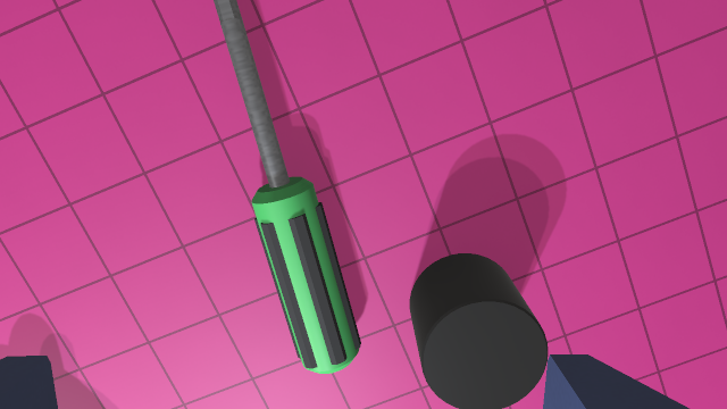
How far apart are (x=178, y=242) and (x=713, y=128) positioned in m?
0.202

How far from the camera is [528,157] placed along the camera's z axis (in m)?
0.222

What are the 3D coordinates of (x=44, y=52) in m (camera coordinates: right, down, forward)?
(-0.110, -0.052, 0.208)

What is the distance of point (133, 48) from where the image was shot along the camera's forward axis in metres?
0.208

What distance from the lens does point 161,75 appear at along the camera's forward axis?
0.211 m

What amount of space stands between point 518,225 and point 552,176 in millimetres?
22

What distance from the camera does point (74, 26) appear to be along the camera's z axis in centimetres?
20.6

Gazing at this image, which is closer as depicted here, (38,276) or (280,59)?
(280,59)

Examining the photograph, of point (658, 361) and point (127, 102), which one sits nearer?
point (127, 102)

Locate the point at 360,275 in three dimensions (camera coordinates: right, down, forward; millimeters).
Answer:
(-1, 27, 233)

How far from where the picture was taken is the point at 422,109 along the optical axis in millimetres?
216

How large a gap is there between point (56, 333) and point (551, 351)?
7.75 inches

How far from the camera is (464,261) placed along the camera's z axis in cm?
22.2

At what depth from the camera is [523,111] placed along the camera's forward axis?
0.217 meters

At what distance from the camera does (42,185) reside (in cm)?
22.1

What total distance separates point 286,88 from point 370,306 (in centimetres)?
8.9
